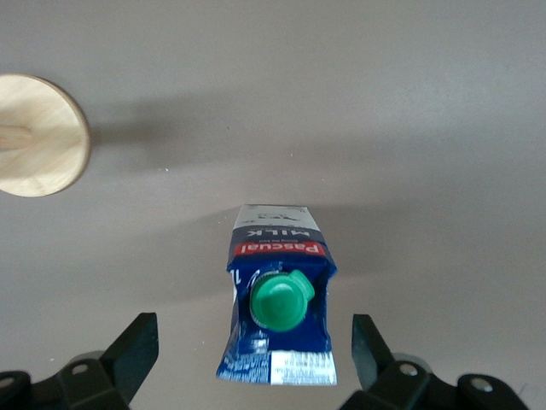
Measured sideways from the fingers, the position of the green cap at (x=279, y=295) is 1.2 cm right.
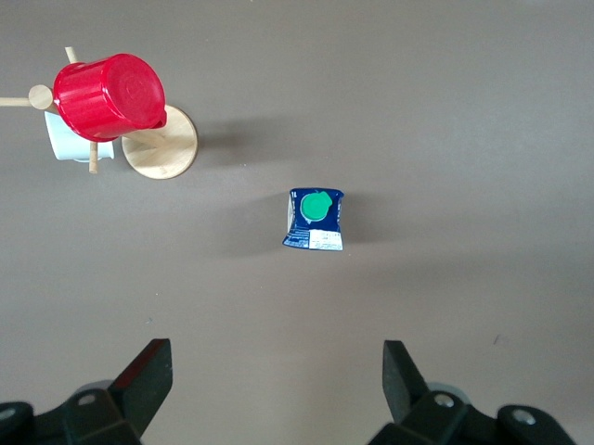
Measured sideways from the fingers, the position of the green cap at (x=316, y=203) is 2.9 cm right.
